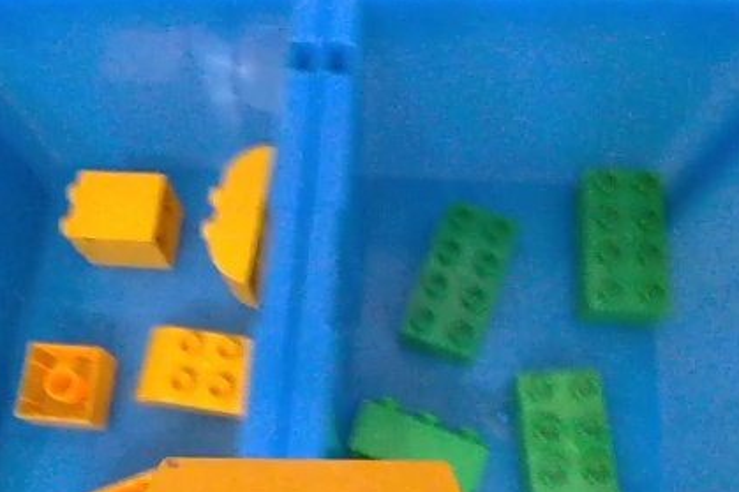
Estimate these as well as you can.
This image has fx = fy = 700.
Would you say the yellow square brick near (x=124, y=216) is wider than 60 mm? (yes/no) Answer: no
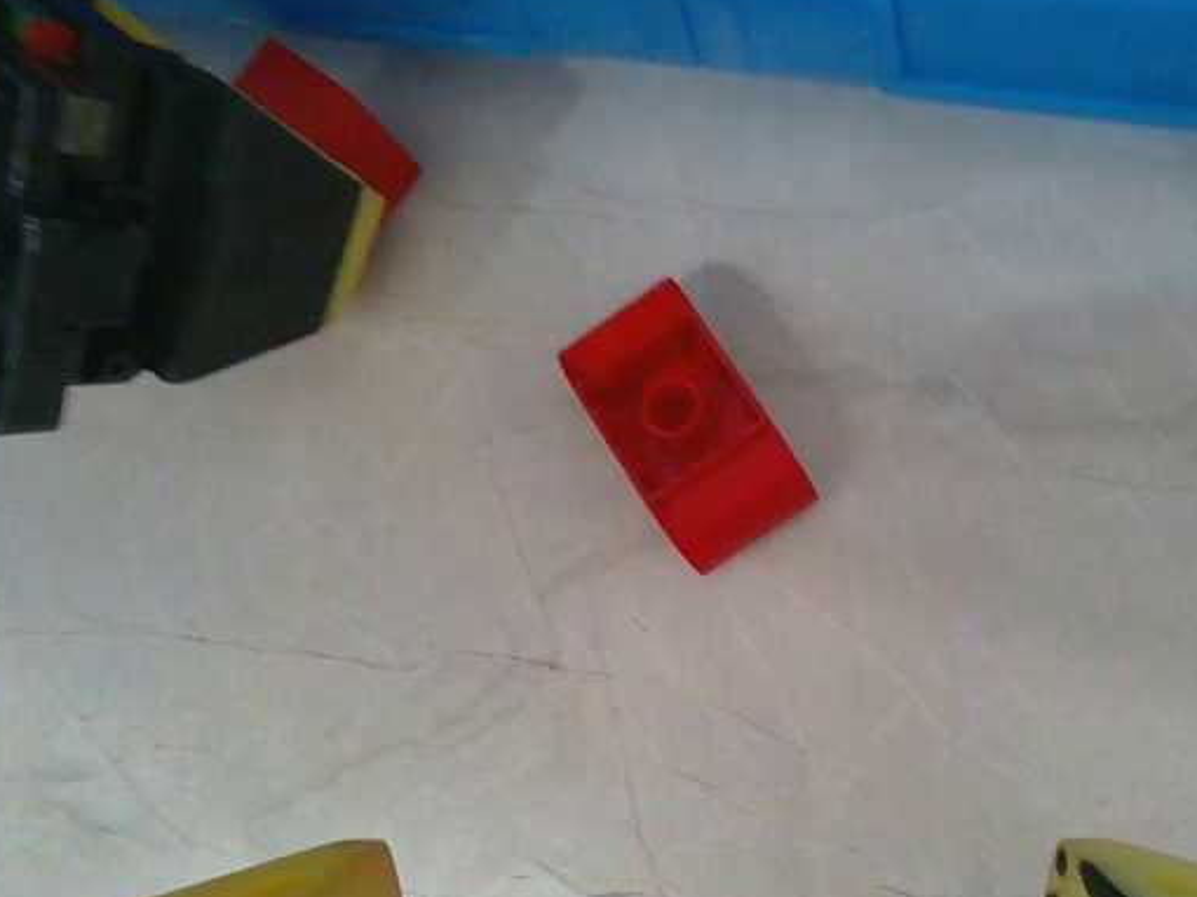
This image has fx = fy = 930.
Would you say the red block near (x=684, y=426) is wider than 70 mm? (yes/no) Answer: no
